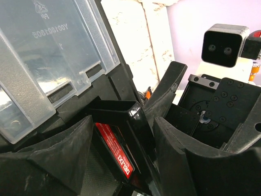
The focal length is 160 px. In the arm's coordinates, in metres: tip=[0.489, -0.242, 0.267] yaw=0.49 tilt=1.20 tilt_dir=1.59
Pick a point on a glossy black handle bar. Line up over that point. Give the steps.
Glossy black handle bar: at (140, 130)
Where the gripper would land: (124, 119)
Gap right in the picture ≈ -0.003 m
Gap up in the picture ≈ -0.008 m
Picture right, in the arm's axes = (cos(yaw), sin(yaw)) = (cos(0.49), sin(0.49)) = (0.882, 0.471)
Picture up, in the arm's axes = (-sin(yaw), cos(yaw)) = (-0.471, 0.882)
Move = gap right × picture right + gap up × picture up = -0.003 × (0.882, 0.471) + (-0.008) × (-0.471, 0.882) = (0.001, -0.008) m
Goal = tip + move = (0.489, -0.242) + (0.001, -0.008) = (0.490, -0.250) m
Length of the move = √(0.001² + (-0.008)²) = 0.008 m
Already lined up (within 0.02 m)? 0.008 < 0.02, so yes
